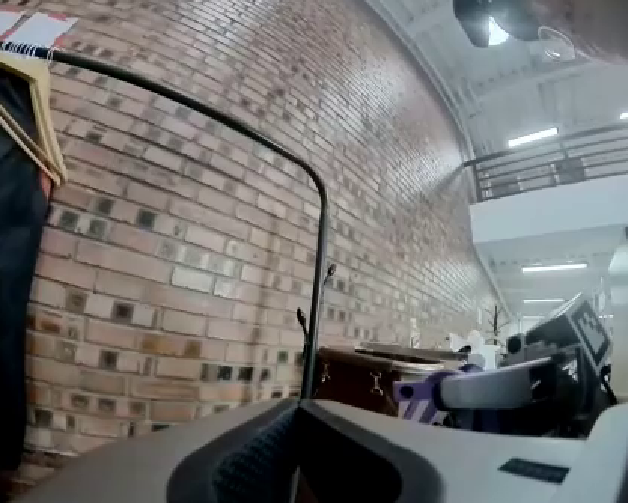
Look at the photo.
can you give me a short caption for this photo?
a black clothes rack beside a brick wall in a bright, high-ceilinged room.
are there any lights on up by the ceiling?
yes, there are bright strip lights on overhead.
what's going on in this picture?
it's a tilted view of an indoor space with a tall brick wall, a black metal clothes rack with dark clothing on the left, an upper level with a railing, and some purple and black equipment at the lower right.
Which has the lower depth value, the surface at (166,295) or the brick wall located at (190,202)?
the surface at (166,295)
